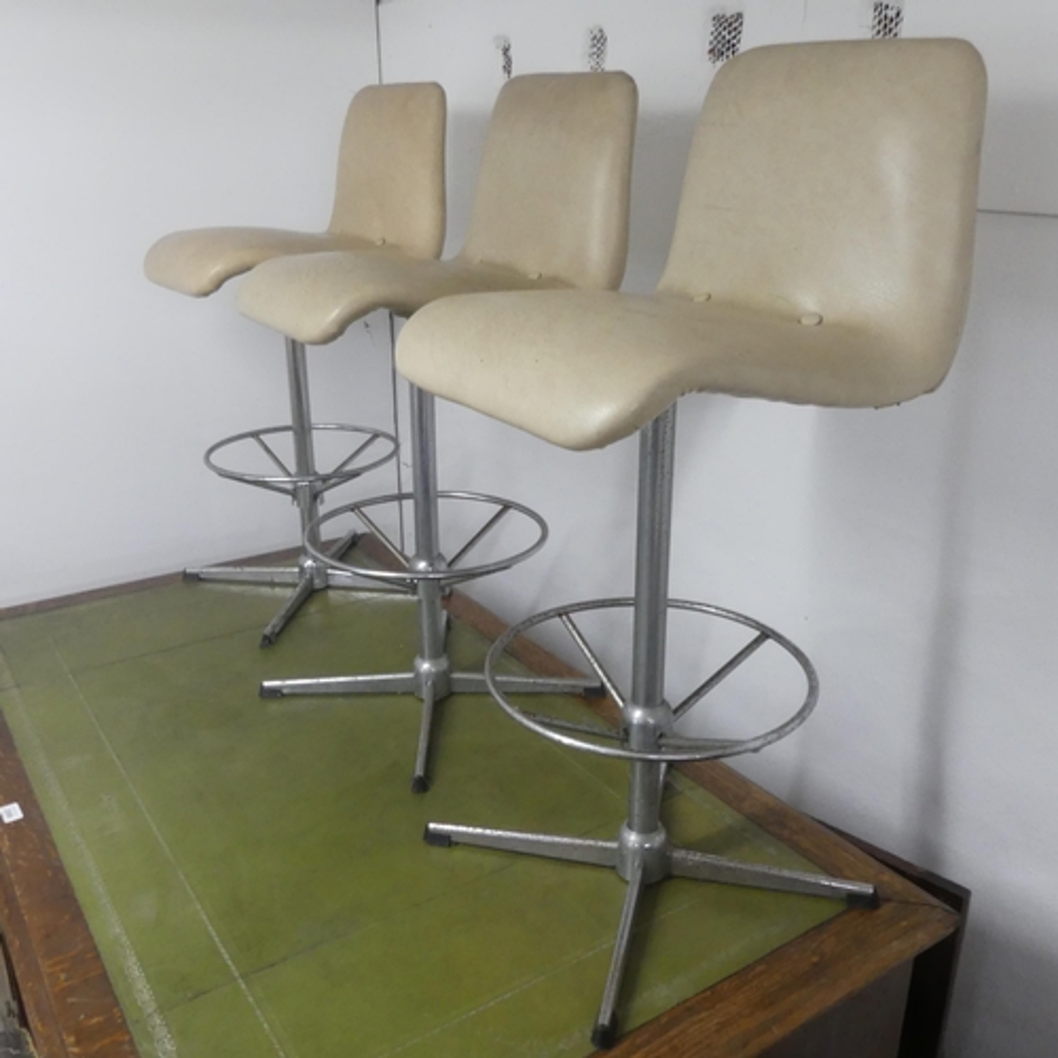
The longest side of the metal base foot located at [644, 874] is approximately 2 ft.
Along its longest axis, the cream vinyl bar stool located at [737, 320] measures 4 ft.
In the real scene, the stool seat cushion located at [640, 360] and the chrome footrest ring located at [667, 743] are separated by 2 ft, point to point.
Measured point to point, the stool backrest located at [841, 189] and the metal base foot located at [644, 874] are 3 ft apart.
